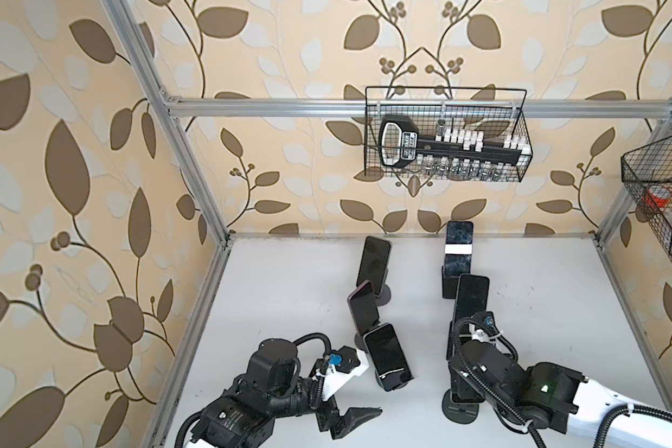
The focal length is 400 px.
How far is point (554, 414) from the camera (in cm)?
50.7
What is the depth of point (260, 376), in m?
0.55
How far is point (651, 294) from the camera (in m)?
1.05
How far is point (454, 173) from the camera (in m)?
0.91
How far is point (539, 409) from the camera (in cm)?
51.7
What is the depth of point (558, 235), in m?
1.27
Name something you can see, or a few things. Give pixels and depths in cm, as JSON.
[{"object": "green front left phone", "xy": [389, 359], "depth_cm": 87.2}, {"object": "back left phone", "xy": [375, 255], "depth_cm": 101.4}, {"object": "back left round stand", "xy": [383, 298], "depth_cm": 107.5}, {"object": "front right black stand", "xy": [457, 412], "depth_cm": 84.1}, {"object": "red capped clear item", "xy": [657, 196], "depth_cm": 89.4}, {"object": "back right phone", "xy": [459, 235], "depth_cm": 103.3}]
